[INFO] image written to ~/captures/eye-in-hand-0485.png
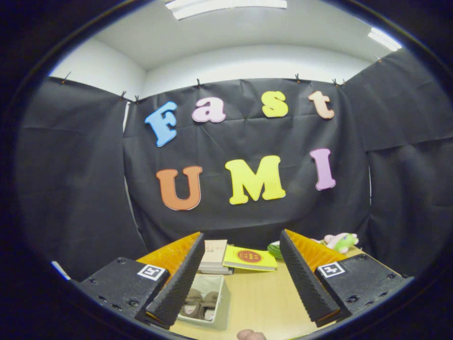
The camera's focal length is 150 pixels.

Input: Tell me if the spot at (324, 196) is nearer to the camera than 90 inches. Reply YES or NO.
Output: YES.
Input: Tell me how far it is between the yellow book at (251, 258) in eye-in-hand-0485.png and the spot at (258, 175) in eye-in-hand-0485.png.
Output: Somewhere around 22.8 inches.
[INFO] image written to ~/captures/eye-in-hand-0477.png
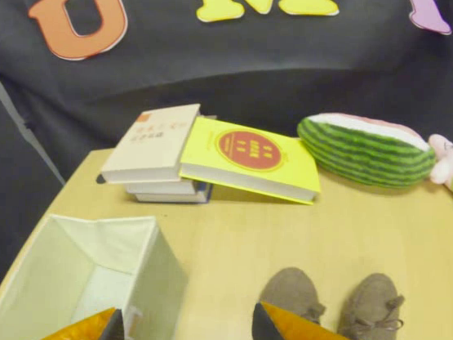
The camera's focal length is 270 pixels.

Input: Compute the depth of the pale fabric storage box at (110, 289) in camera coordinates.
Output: Estimated at 15.5 inches.
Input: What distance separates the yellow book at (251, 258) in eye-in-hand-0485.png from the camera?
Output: Roughly 25.6 inches from the viewpoint.
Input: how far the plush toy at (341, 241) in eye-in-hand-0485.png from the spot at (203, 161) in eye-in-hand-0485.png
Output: Straight line: 39.5 inches.
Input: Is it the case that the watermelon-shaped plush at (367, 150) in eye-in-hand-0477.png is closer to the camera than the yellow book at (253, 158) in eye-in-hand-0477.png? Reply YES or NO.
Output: YES.
